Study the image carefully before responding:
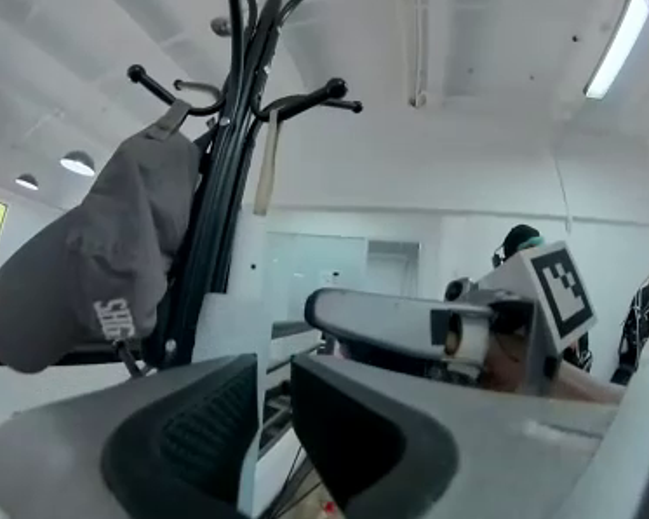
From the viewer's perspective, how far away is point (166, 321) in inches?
8.24

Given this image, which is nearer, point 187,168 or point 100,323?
point 100,323

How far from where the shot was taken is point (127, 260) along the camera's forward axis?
0.150 metres

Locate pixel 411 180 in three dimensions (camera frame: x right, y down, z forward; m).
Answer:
(0.947, -0.823, 2.731)

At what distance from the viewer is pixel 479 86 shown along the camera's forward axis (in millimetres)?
2461

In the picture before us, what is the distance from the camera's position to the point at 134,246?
154mm

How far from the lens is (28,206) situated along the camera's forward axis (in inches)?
139.70

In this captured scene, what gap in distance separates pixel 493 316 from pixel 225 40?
330.8 centimetres

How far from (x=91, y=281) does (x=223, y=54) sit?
132.24 inches

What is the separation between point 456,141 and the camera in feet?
8.799

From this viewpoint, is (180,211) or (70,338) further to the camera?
(180,211)

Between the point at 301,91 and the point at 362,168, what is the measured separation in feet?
4.152

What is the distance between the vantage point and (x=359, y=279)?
447.3 cm

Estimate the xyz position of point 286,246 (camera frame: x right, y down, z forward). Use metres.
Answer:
(-0.688, -0.231, 4.745)

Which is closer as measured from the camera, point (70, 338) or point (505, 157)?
point (70, 338)

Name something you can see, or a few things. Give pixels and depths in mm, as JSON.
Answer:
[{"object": "rack", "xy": [232, 134], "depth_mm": 250}]

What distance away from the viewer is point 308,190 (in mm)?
2959

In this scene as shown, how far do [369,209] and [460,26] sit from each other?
2.008m
